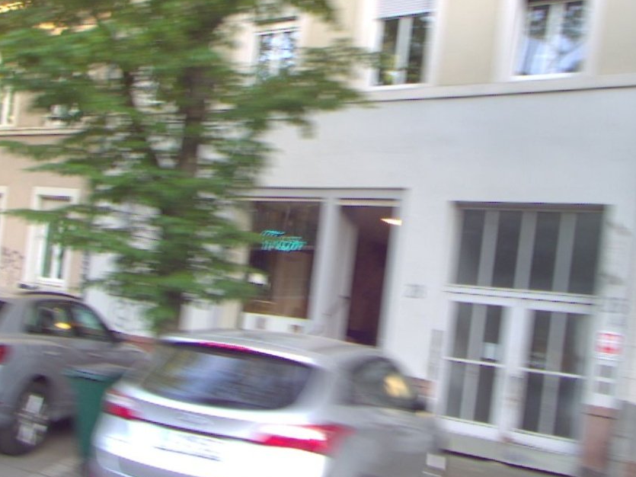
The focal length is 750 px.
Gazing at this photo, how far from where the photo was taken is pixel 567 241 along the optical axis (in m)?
10.1

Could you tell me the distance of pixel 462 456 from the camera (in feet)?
34.6

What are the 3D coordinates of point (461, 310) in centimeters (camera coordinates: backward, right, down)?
(-1181, 227, 110)

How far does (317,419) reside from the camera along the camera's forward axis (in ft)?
14.5

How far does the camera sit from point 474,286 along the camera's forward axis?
40.3 feet

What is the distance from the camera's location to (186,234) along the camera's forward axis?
655 centimetres

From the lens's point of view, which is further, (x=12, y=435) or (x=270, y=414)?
(x=12, y=435)

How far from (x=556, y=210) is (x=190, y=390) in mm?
6995

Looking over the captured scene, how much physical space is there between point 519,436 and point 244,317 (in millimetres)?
5138

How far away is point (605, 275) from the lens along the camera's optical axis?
30.8ft

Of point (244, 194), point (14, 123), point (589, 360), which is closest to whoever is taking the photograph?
point (244, 194)

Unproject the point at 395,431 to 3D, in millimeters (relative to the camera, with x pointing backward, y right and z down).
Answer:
(-5577, 590, 1409)

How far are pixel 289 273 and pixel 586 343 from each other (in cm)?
750

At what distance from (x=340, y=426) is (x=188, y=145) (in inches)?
148

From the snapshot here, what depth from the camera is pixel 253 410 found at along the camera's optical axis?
4.43 metres

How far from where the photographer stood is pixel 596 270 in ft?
32.4

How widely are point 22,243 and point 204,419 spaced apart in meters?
12.5

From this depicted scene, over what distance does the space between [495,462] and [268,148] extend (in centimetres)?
582

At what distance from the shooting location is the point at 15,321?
23.8ft

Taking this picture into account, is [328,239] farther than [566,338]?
Yes

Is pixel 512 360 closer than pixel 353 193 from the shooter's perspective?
Yes

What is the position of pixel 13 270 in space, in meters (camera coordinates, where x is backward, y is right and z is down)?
(-15.68, -6.33, 0.66)

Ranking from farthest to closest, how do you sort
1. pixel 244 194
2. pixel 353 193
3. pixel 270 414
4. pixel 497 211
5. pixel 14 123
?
pixel 14 123, pixel 353 193, pixel 497 211, pixel 244 194, pixel 270 414
